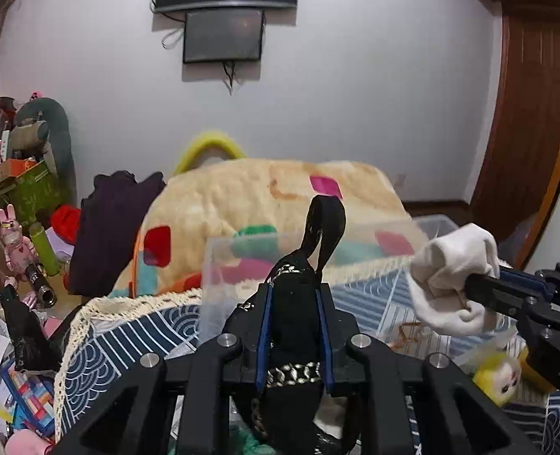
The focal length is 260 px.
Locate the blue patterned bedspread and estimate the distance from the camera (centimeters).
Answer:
[128,346], 19.8 centimeters

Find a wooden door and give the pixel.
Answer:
[537, 104]

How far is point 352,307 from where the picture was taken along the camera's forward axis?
0.24 meters

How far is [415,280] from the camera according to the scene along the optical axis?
5.80 inches

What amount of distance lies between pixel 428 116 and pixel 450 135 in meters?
0.31

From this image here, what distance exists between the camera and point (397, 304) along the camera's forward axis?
0.24 m

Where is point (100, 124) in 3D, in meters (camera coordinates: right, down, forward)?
(-1.034, -0.581, 1.115)

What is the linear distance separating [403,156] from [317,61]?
908 mm

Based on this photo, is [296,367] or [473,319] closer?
[296,367]

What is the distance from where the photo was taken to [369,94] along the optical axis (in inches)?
53.11

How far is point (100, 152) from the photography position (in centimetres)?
119.8

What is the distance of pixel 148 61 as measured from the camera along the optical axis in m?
1.01

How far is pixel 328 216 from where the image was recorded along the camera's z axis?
12.5cm

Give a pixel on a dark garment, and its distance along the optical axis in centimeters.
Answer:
(107, 225), 51.9 centimeters

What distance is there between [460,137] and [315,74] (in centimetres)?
134.0

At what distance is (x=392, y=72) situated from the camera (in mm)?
1280

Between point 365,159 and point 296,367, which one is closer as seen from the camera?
point 296,367

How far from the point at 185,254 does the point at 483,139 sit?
2409 millimetres

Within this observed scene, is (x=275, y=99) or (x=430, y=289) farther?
(x=275, y=99)

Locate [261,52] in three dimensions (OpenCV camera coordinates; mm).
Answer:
(-108, -873, 1065)
